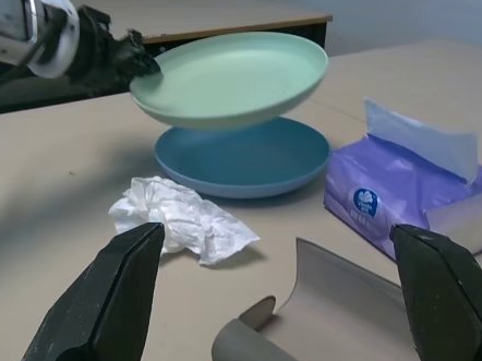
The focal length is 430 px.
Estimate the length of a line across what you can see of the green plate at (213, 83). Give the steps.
True size ≈ 18.5 cm
Opposite edges: (132, 95), (325, 67)
Size in the image = sqrt((325 - 132)^2 + (95 - 67)^2) = 195 px
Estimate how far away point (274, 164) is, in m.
0.47
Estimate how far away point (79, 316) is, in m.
0.08
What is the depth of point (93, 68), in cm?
37.6
